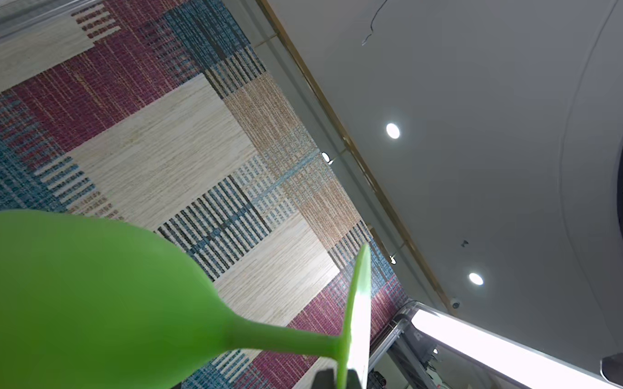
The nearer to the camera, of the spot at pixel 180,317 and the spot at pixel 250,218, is the spot at pixel 180,317.
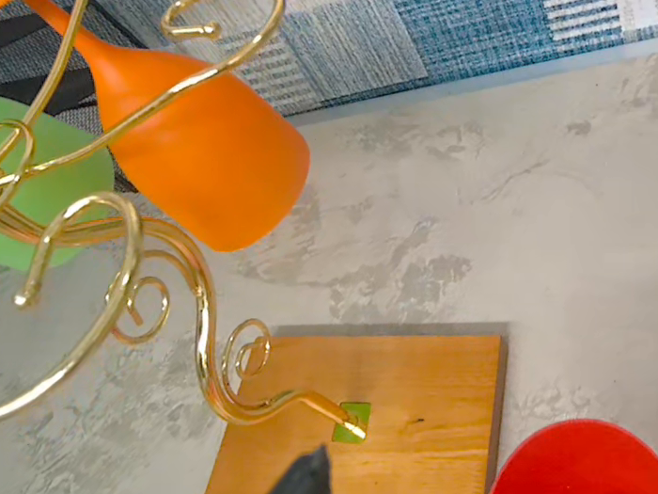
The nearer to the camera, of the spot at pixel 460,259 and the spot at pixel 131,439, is the spot at pixel 460,259.
